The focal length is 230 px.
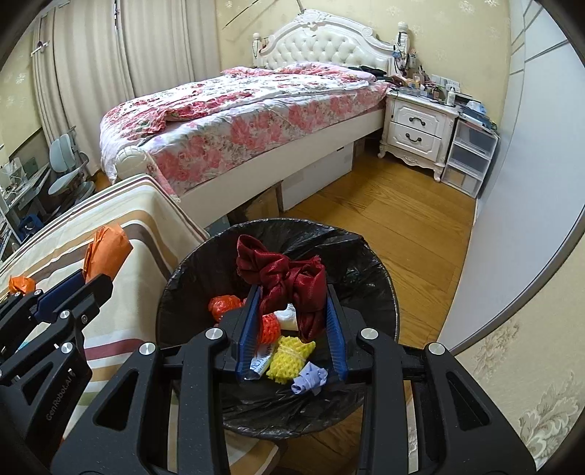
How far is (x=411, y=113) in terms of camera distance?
1.243 metres

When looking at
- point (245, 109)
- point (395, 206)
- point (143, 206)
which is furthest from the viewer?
point (395, 206)

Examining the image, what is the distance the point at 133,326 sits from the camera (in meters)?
0.140

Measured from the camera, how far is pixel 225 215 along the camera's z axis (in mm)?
885

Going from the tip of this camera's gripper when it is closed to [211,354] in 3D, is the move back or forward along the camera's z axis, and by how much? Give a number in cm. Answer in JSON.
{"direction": "back", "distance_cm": 6.5}

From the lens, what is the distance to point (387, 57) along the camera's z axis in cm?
133.8

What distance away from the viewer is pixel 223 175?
74.8cm

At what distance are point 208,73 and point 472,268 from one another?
11.270ft

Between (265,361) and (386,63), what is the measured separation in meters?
2.139

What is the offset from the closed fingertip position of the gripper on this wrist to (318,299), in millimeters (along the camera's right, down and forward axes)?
(11, -7, -25)

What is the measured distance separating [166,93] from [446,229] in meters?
2.407

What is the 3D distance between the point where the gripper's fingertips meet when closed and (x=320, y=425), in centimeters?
11.8

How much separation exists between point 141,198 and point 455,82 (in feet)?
6.911

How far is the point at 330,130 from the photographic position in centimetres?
106.9

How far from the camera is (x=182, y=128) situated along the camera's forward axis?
1.865 ft

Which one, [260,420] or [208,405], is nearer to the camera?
[208,405]

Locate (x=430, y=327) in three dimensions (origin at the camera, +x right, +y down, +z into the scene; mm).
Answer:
(526, 350, 700)

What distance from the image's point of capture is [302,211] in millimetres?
1216

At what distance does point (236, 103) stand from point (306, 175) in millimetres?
572

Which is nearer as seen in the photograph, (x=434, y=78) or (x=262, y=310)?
(x=262, y=310)

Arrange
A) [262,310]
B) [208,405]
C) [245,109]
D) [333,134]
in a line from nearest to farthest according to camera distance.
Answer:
[208,405]
[262,310]
[245,109]
[333,134]

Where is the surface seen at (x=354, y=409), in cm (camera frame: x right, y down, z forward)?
(5.1, 14.6, 14.3)

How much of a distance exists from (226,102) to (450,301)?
1.186m

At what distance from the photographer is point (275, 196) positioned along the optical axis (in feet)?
3.540

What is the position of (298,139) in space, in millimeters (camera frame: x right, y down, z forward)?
(22, -425, 933)

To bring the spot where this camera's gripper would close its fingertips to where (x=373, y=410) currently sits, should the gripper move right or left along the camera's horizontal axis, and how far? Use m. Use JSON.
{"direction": "right", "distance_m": 0.020}

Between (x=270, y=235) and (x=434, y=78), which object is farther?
(x=434, y=78)
